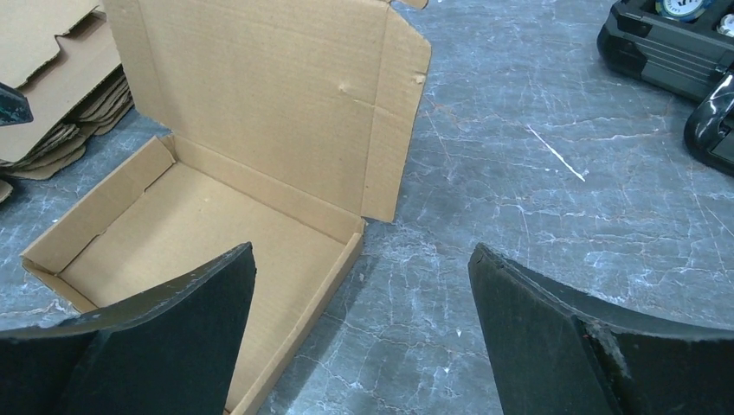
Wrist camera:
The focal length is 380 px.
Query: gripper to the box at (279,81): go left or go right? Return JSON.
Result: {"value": "left"}
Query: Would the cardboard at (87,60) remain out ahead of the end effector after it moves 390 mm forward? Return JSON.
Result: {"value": false}
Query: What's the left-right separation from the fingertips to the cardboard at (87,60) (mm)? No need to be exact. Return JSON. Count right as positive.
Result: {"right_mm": -281}
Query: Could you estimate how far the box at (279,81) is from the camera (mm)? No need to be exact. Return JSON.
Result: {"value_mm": 227}
